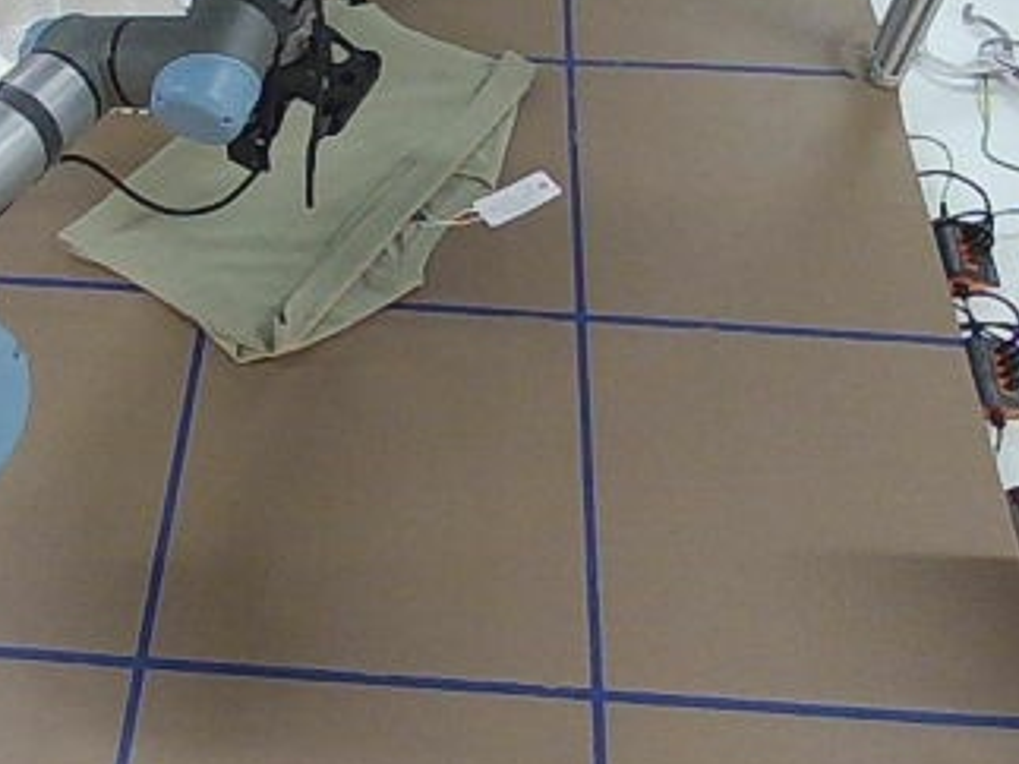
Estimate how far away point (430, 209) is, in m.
1.313
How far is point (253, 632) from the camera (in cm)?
103.3
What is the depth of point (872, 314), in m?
1.238
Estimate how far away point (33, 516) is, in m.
1.097
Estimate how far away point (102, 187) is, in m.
1.338
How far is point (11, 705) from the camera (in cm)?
99.9
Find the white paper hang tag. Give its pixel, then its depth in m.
(518, 197), 1.330 m
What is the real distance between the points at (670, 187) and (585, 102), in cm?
16.0
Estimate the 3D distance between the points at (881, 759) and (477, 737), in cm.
33.8
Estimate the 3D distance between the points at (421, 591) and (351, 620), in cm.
6.8
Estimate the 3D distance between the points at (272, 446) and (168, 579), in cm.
16.5
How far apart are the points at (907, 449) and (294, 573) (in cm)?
61.2
